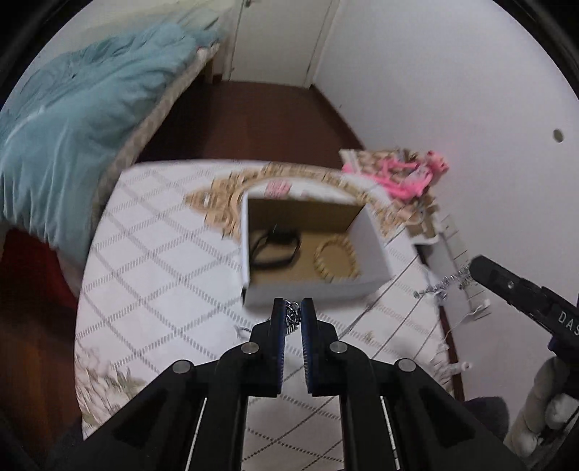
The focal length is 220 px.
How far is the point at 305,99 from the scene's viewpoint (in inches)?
72.25

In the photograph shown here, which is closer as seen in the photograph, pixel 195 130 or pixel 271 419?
pixel 271 419

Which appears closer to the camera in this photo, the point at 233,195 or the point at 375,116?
the point at 233,195

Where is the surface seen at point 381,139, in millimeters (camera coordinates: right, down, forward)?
(549, -647, 1160)

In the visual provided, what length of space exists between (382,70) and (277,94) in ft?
3.598

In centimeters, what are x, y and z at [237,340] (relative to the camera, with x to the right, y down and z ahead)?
(-6.4, 11.3, 24.5)

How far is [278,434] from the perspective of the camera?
191 millimetres

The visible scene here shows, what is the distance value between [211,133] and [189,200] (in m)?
1.121

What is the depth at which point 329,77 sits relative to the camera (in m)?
1.644

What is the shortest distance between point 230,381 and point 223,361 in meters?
0.011

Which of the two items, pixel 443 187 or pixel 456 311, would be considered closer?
pixel 456 311

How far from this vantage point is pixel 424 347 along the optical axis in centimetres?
29.2

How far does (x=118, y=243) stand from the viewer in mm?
262

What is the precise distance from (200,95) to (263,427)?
84.62 inches

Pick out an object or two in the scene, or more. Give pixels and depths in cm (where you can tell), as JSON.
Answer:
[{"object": "bench", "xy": [152, 261], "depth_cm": 26.6}, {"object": "white cardboard box", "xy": [311, 286], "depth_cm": 23.5}, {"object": "black cord", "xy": [275, 250]}, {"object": "silver chain necklace", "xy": [292, 313]}, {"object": "gold beaded bracelet", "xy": [335, 259]}]

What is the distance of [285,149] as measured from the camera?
126.2 cm

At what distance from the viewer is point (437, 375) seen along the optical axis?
26.7 centimetres

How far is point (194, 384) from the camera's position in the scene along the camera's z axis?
0.216 ft
